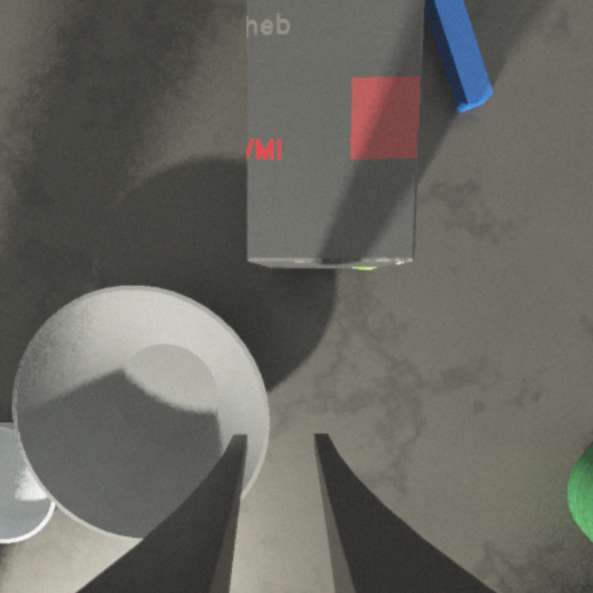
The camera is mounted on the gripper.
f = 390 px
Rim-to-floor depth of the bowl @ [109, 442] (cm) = 3.2
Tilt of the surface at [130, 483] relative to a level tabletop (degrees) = 48
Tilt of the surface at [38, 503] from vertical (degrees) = 90
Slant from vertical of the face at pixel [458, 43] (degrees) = 89
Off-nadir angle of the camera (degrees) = 3
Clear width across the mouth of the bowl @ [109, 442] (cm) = 10.6
